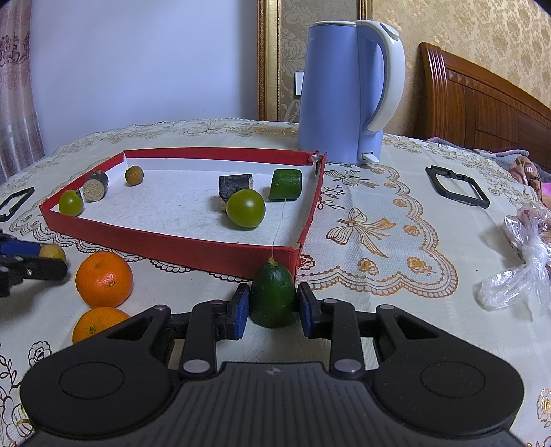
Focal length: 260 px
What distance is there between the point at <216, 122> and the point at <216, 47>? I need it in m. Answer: About 0.437 m, straight-line.
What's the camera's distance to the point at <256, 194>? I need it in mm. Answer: The point at <256, 194> sits about 229 mm away.
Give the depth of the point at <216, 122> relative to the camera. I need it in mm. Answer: The point at <216, 122> sits about 654 mm away.
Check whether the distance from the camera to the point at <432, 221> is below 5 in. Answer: No.
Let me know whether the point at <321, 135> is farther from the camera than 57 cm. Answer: No.
